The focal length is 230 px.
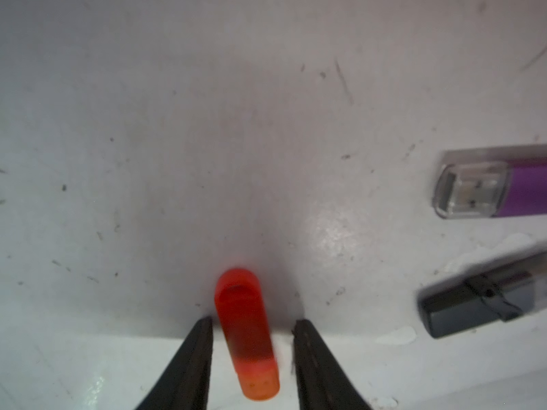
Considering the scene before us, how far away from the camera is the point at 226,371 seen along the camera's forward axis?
0.105 meters

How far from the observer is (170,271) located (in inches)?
3.26

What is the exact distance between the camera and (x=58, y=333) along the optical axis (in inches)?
3.47

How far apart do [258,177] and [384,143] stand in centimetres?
3.9

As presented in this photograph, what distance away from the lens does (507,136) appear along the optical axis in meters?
0.075

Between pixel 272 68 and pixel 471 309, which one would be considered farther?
pixel 471 309

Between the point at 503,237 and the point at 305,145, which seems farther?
the point at 503,237

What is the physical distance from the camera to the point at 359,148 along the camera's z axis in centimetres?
7.2

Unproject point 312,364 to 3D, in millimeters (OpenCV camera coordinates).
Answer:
(12, 48, 75)

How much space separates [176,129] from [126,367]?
10.2 centimetres

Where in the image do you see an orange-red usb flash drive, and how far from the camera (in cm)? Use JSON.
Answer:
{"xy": [244, 330], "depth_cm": 8.4}

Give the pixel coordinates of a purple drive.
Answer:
[537,185]

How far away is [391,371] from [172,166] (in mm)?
130

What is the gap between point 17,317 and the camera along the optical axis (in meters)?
0.083

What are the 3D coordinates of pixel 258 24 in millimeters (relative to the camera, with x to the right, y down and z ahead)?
(-4, -43, 57)

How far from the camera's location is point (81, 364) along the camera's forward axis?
9.6 cm

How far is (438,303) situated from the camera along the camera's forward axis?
95mm

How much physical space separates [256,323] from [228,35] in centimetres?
8.5

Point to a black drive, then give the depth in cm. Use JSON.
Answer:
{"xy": [488, 301], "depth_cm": 9.1}
